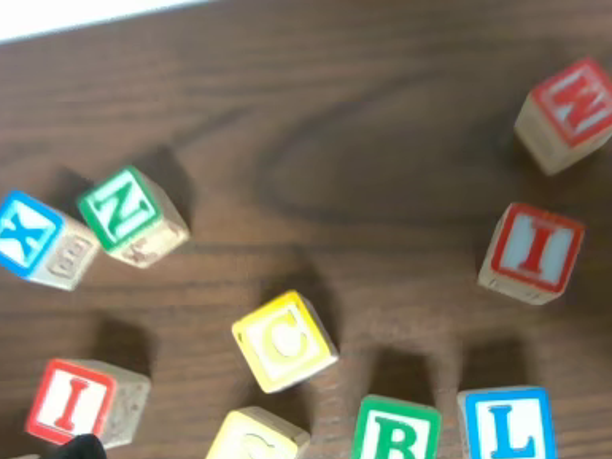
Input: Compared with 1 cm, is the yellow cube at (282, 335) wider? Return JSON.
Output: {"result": true}
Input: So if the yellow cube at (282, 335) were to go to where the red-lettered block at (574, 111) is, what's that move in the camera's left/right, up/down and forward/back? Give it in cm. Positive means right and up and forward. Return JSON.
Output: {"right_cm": 11.6, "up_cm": 8.9, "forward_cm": 0.5}
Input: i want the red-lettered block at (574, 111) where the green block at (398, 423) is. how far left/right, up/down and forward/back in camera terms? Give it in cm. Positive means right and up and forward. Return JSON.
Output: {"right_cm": -7.2, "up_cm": -12.0, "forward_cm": -1.5}
